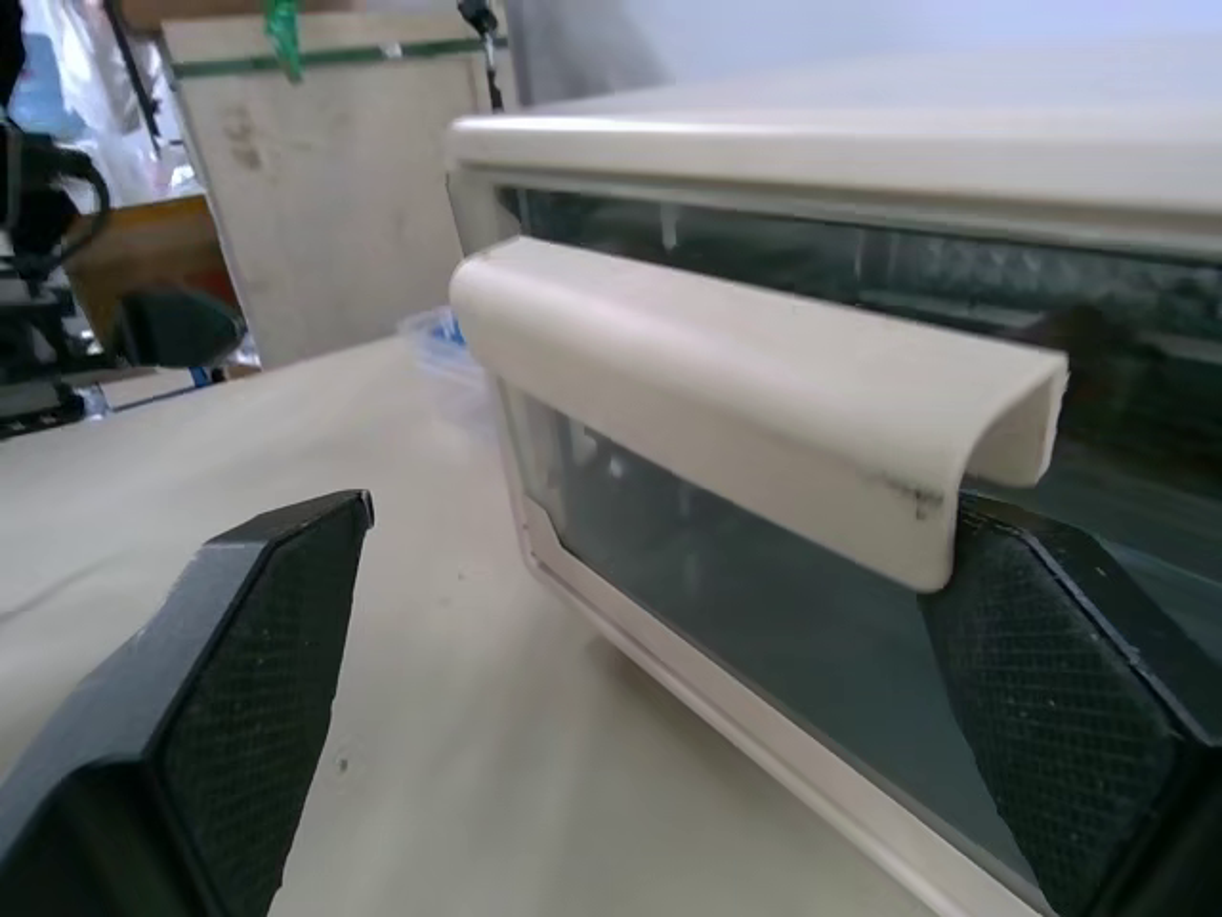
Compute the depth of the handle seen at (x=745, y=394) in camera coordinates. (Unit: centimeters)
~10.1cm

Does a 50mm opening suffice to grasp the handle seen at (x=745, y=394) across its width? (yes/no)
Yes

